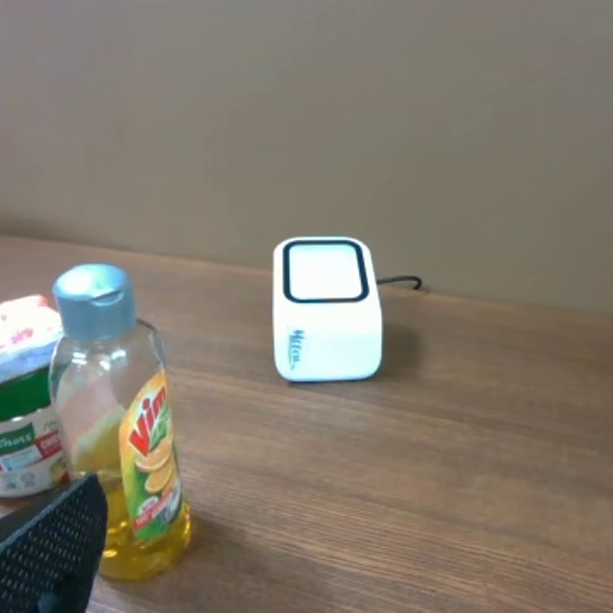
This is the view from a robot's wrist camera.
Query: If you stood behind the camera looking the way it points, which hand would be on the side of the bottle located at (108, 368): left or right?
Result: left
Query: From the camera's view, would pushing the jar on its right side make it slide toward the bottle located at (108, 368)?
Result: no
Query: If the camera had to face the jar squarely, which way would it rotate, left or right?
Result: left
